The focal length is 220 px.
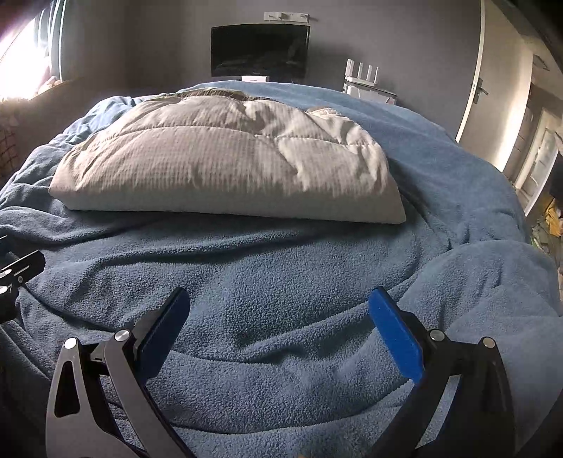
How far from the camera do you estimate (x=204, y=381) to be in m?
0.112

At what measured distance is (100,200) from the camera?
18.9cm

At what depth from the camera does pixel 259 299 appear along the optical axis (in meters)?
0.165

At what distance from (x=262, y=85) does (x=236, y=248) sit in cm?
62.0

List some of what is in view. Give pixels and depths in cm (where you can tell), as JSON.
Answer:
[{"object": "wrinkled blue fleece blanket", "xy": [282, 275], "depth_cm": 18.5}, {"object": "white door", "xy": [493, 85]}, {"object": "dark TV screen", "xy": [260, 51], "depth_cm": 116.2}, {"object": "thick beige quilted cover", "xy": [225, 162], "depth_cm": 22.1}, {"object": "white router", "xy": [359, 80], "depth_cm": 122.9}]

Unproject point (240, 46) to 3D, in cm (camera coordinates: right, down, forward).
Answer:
(-29.4, -132.4, 113.4)

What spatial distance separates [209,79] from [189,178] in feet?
5.567

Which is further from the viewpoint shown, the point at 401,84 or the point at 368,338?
the point at 401,84

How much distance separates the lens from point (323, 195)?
0.228 m

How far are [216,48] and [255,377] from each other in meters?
1.829

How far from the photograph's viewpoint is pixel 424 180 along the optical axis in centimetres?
33.3

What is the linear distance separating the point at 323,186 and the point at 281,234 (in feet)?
0.225

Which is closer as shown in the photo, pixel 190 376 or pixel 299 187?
pixel 190 376

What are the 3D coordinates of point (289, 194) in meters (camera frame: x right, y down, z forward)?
(0.008, -0.037, 0.227)

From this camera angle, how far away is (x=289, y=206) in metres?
0.232

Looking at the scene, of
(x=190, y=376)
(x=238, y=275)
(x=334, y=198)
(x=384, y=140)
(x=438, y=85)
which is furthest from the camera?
(x=438, y=85)

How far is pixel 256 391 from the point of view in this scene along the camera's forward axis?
109mm

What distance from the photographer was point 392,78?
1.229 meters
